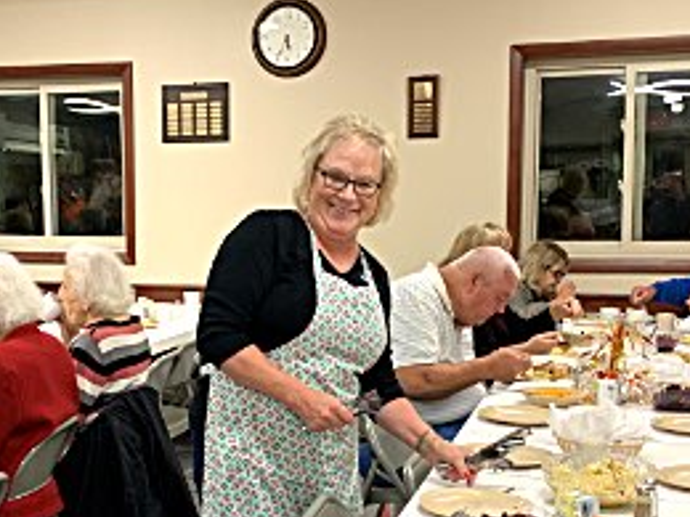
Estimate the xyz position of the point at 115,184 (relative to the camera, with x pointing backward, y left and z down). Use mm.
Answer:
(-7134, 1406, -453)

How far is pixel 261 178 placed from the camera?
6.77m

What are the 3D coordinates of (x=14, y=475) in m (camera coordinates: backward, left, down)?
(-2.97, 0.86, 0.57)

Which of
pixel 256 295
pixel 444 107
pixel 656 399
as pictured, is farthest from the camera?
pixel 444 107

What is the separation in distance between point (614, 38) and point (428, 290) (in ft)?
9.28

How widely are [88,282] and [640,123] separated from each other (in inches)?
145

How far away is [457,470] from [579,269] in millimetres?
3972

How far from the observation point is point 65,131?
7.19m

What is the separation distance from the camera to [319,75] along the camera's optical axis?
6618 mm

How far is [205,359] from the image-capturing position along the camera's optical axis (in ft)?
8.06

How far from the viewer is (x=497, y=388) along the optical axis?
171 inches

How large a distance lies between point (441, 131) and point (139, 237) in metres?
1.88

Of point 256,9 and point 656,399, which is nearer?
point 656,399

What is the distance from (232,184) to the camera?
6797 mm

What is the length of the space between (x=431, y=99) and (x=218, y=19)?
1.29 metres

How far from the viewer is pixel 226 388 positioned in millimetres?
2587

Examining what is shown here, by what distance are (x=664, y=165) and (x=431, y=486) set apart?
14.1 ft

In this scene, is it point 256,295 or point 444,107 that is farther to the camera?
point 444,107

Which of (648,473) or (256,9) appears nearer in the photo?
(648,473)

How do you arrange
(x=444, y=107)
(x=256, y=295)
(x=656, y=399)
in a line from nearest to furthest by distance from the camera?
(x=256, y=295), (x=656, y=399), (x=444, y=107)

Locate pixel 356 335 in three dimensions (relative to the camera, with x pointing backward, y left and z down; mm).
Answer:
(-2607, -25, 172)

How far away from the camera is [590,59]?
6.41m

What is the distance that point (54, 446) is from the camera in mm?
3118
